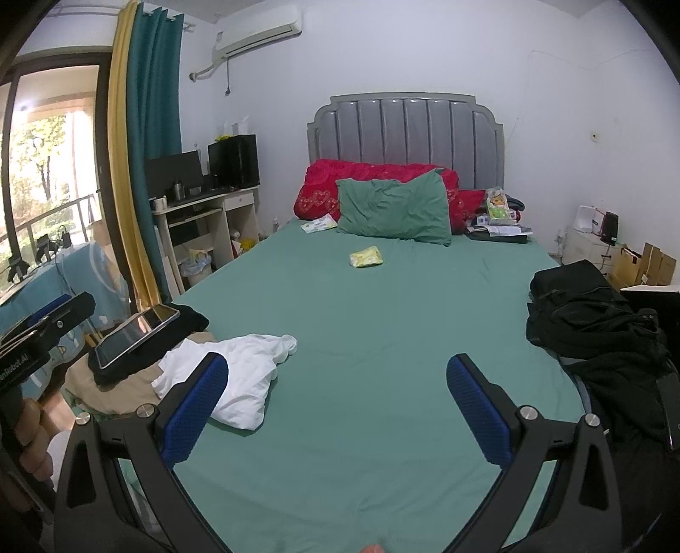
In this photo, of the green sheet at (383, 340) and the spot at pixel (285, 205), the one closer to the camera is the green sheet at (383, 340).
In this photo, of the spot at pixel (252, 71) and the spot at pixel (463, 400), the one closer to the camera is the spot at pixel (463, 400).
Of the spot at pixel (361, 355) and the spot at pixel (276, 123), the one with the larger depth is the spot at pixel (276, 123).
Relative to the camera, the spot at pixel (303, 115) sits at a depth of 171 cm.
